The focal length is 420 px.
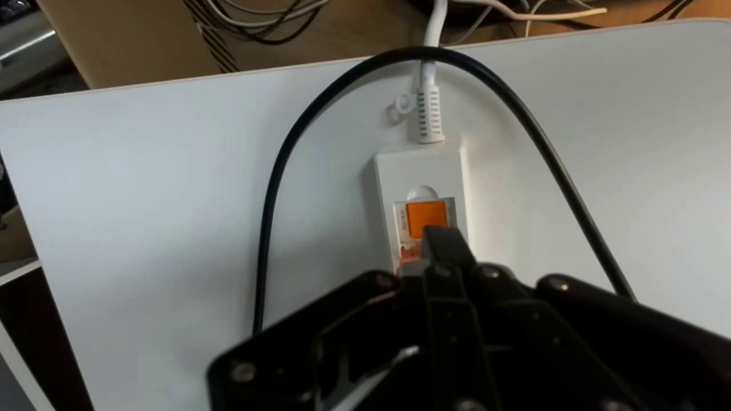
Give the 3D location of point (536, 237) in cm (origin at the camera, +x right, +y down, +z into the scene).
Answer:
(10.2, 1.8, 25.2)

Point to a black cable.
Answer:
(274, 189)

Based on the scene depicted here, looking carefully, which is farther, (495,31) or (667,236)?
(495,31)

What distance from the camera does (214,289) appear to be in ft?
1.04

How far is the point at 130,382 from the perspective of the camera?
0.37 m

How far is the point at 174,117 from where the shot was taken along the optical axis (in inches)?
11.14

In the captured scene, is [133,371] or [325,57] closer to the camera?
[133,371]

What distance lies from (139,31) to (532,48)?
0.66 m

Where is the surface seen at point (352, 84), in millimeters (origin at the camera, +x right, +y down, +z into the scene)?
(-9, -73, 249)

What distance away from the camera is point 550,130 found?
0.766 feet

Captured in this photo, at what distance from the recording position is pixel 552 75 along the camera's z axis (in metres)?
0.23

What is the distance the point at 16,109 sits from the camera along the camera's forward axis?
30.6 cm

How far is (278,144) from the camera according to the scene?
27.1 centimetres

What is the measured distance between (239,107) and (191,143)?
0.148ft

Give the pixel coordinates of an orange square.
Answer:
(426, 214)

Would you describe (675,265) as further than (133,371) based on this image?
No

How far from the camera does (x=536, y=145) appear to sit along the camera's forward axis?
0.22 meters

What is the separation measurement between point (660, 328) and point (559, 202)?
152 mm

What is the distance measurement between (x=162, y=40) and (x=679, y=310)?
2.539 feet
